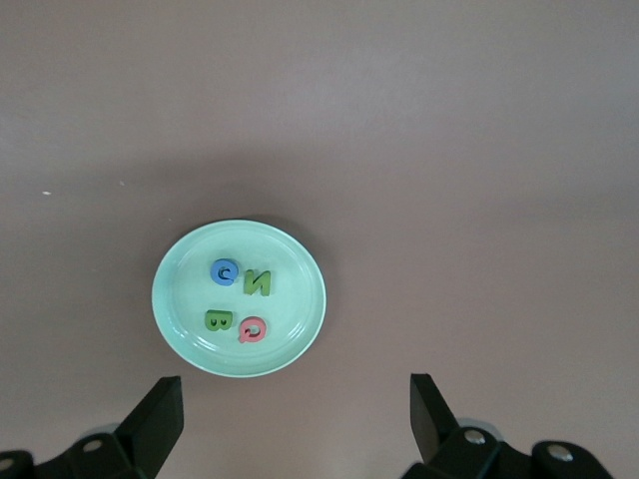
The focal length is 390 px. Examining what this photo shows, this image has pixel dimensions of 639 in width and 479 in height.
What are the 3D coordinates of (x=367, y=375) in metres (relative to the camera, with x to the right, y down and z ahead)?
(0.062, 0.180, 0.517)

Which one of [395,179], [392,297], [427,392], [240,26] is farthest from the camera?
[392,297]

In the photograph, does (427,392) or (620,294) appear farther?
(620,294)

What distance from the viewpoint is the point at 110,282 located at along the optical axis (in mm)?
452

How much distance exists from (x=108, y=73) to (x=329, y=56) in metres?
0.23

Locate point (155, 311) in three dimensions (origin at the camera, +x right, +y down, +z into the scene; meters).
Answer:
(-0.189, 0.080, 0.436)

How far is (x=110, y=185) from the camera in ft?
1.38

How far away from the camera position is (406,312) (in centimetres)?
49.5

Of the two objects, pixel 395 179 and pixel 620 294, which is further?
pixel 620 294

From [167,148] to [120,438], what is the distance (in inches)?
14.16

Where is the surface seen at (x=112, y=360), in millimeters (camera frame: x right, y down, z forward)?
(-262, 150, 480)

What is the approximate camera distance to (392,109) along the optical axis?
1.390 ft

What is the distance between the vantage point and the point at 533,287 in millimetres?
500

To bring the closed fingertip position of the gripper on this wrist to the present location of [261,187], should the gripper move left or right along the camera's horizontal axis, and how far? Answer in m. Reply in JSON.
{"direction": "left", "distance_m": 0.058}

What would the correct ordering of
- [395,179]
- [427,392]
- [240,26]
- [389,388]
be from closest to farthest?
[427,392]
[240,26]
[395,179]
[389,388]

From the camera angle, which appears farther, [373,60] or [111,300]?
[111,300]

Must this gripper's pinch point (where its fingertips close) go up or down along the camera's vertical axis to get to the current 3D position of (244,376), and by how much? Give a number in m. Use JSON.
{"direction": "down", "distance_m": 0.107}

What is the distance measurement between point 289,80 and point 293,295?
245 millimetres

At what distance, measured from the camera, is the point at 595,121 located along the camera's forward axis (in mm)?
446

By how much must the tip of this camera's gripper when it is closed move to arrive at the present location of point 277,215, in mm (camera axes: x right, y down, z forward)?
(-41, -90, 283)

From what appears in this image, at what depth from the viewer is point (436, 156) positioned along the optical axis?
442 millimetres

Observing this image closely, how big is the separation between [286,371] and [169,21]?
42.3 cm

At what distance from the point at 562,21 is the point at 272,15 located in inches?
12.25

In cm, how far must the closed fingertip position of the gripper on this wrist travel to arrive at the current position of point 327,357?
35.3

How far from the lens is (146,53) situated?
1.277ft

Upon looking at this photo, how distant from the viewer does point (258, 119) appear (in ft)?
1.36

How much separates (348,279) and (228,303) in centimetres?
15.0
